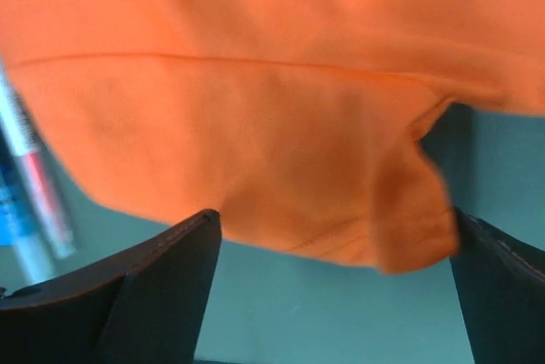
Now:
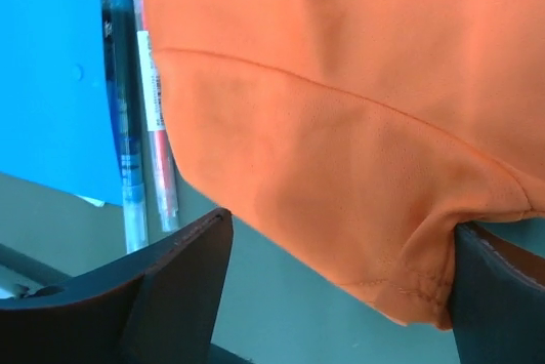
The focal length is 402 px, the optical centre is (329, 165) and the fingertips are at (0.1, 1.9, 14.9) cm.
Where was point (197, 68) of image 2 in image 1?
[62, 74]
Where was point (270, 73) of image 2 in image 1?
[143, 60]
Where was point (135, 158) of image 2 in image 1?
[13, 189]
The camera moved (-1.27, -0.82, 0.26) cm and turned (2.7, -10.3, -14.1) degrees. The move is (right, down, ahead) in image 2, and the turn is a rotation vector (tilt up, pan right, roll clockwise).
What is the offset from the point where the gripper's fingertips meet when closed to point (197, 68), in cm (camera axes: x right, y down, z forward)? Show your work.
Match in image 1: (62, 74)
Lens distortion: too large to triangulate
Depth ≈ 16.5 cm
Right of the camera = (x - centre x) · depth / focal length = (197 - 329) · 16.5 / 402 = -5.4 cm
Down from the camera = (y - centre y) · depth / focal length = (68 - 165) · 16.5 / 402 = -4.0 cm
From the fingertips = (right, down, depth) - fingertips = (-5.4, -4.0, 16.5) - (0.1, 1.9, 14.9) = (-5.5, -5.9, 1.6) cm
Between the fingers? no
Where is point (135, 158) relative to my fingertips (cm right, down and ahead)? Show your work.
Match in image 1: (13, 189)
Lens distortion: small, but there's too little parallax to triangulate reliably
Depth ≈ 21.4 cm
Right of the camera = (x - centre x) · depth / focal length = (135 - 329) · 21.4 / 402 = -10.3 cm
Down from the camera = (y - centre y) · depth / focal length = (158 - 165) · 21.4 / 402 = -0.4 cm
From the fingertips = (right, down, depth) - fingertips = (-10.3, -0.4, 21.4) - (0.1, 1.9, 14.9) = (-10.4, -2.3, 6.5) cm
Between the fingers? no
